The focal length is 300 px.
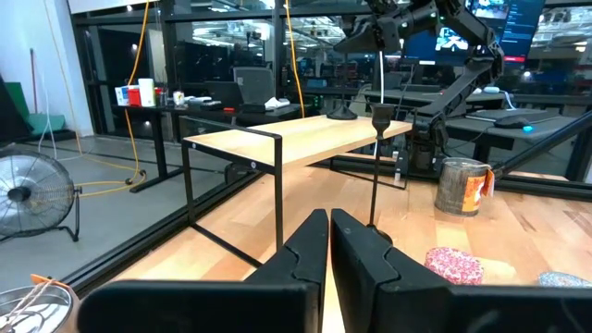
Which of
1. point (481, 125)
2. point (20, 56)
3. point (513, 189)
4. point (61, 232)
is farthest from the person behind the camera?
point (20, 56)

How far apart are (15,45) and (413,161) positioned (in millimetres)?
4495

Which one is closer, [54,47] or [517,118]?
[517,118]

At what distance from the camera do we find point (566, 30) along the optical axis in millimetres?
2509

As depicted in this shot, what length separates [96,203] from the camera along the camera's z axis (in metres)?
2.436

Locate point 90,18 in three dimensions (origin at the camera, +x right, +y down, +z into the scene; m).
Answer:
(-2.397, -1.732, 3.405)

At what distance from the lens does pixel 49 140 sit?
369.5 centimetres

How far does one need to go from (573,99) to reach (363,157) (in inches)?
116.43

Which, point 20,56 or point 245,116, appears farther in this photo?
point 20,56

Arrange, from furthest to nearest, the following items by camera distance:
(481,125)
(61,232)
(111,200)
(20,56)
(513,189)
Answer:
(20,56)
(111,200)
(61,232)
(481,125)
(513,189)

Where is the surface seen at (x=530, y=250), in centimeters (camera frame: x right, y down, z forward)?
(34.4, 12.0, 44.0)

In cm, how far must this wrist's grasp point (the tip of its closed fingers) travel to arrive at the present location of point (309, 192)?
52.8

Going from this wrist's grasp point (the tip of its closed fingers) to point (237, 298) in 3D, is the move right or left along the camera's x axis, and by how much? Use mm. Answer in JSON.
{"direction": "left", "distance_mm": 17}

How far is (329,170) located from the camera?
2.565ft

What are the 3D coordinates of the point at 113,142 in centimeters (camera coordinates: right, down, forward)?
(-251.7, -36.3, 403.6)

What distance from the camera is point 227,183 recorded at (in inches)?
25.72

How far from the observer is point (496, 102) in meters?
1.338

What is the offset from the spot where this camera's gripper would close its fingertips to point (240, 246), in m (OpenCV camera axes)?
(-0.096, 0.093, 0.326)

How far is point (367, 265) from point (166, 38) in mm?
3985

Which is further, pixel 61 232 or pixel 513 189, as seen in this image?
pixel 61 232

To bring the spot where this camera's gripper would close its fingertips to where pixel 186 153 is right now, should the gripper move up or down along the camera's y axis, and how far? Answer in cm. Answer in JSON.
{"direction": "up", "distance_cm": 4.3}

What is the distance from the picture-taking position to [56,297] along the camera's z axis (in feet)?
1.014

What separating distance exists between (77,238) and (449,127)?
2264mm

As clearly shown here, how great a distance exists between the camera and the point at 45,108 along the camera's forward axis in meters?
3.526

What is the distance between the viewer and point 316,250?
0.072 meters

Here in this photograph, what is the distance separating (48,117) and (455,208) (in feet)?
14.770

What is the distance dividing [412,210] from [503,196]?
23.1cm
